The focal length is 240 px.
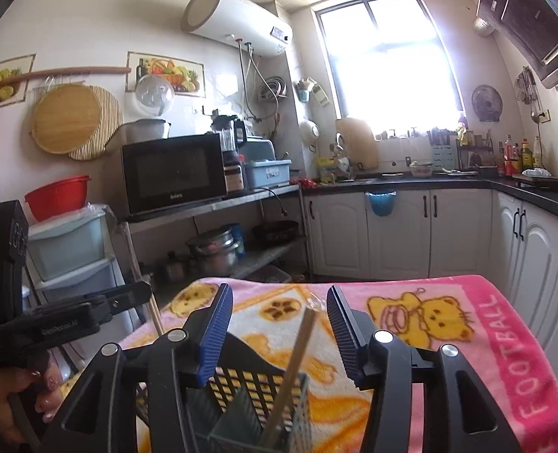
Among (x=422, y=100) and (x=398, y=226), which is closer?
(x=398, y=226)

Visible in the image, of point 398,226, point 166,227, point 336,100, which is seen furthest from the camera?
point 336,100

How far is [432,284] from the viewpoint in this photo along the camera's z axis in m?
0.445

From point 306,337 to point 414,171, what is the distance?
1665mm

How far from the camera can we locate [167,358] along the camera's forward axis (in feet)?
0.209

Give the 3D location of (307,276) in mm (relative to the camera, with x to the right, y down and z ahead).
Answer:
(195, 344, 1598)

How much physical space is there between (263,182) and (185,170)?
62.4 centimetres

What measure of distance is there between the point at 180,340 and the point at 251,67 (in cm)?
196.6

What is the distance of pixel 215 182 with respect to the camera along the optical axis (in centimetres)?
87.0

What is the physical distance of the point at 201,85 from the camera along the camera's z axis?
1327 mm

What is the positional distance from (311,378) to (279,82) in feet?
6.367

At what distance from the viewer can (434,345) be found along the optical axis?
274mm

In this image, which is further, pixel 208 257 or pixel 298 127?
pixel 298 127

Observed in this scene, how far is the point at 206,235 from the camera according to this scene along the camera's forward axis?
1.111 m

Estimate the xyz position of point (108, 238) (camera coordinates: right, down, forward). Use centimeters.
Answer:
(-59.8, 3.9, 66.9)

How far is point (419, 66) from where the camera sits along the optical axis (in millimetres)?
1404

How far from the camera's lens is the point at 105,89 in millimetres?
789

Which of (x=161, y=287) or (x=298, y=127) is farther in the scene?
(x=298, y=127)

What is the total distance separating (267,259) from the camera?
1.278 meters

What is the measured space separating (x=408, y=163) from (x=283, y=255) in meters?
1.223

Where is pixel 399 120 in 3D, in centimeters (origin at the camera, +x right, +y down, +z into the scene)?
(100.5, -89.5, 164.8)

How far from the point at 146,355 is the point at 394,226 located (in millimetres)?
1441

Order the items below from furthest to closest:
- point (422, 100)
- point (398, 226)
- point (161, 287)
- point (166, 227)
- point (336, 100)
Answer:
point (336, 100) > point (422, 100) > point (398, 226) > point (166, 227) > point (161, 287)
